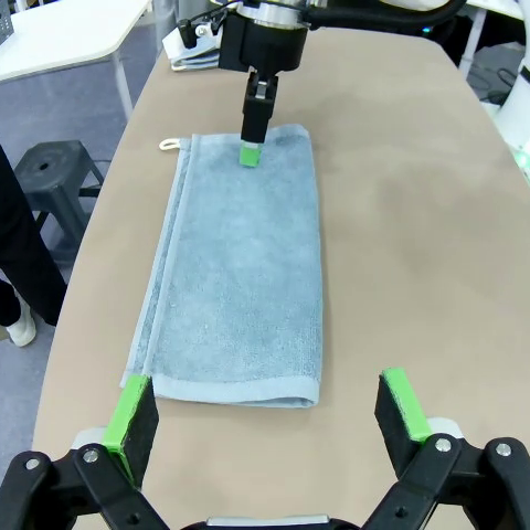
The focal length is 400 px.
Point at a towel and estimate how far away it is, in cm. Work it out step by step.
Position in the image: (235, 266)
Edges: (154, 257), (320, 268)
Size in the image = √((320 - 154)² + (268 - 257)²) = 166 px
Real size ≈ 17.5 cm
Distance = focal length · real size / size in the image = 400 · 17.5 / 166 = 42.2 cm
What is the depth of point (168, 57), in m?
0.68
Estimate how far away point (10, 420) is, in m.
1.12
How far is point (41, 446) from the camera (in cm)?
30.3
